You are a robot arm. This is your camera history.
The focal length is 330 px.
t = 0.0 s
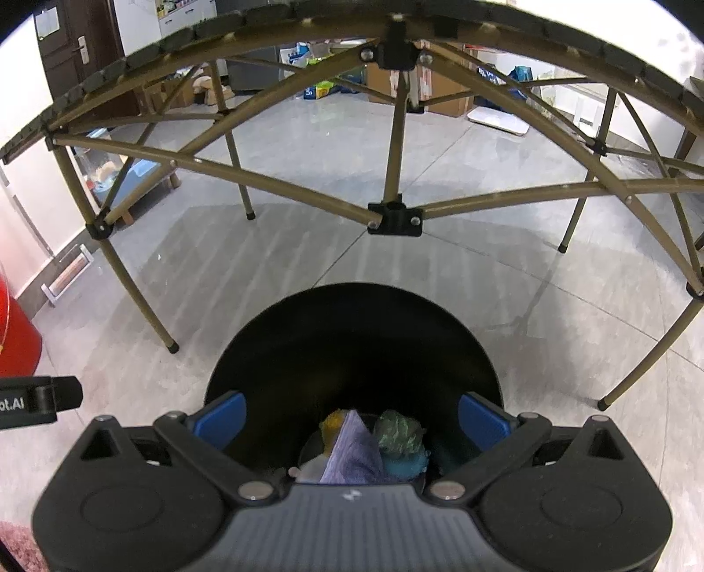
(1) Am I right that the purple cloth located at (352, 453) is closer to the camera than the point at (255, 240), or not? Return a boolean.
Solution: true
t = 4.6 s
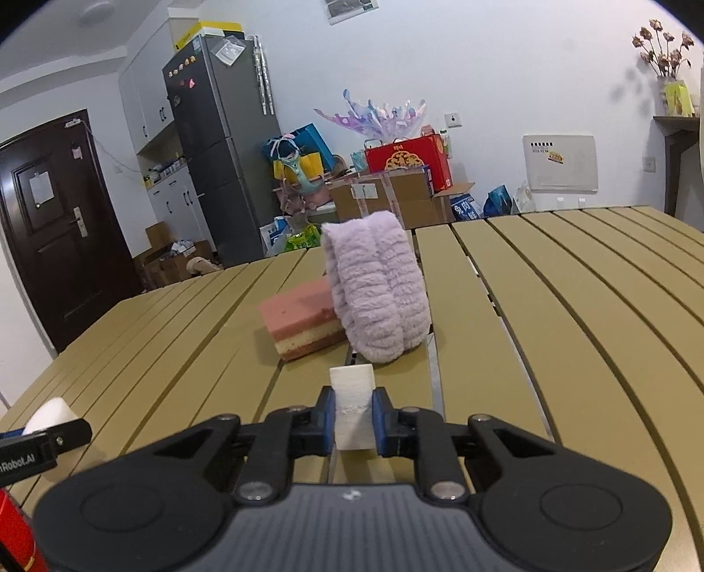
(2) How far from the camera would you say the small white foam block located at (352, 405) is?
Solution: I'd estimate 134 millimetres.
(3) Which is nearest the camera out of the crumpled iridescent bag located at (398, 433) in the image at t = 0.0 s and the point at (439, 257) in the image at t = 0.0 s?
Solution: Going with the crumpled iridescent bag located at (398, 433) in the image at t = 0.0 s.
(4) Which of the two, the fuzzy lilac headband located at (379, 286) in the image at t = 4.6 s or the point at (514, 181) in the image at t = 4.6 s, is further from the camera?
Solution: The point at (514, 181) in the image at t = 4.6 s lies farther out.
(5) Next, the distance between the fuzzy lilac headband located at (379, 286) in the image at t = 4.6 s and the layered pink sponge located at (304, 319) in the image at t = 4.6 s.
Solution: Roughly 71 millimetres in a straight line.
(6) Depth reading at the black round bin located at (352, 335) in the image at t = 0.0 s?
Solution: It's roughly 334 millimetres from the lens.
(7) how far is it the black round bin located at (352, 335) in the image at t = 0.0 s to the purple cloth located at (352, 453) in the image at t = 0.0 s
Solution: About 142 millimetres.
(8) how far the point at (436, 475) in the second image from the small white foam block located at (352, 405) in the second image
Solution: Approximately 75 millimetres.
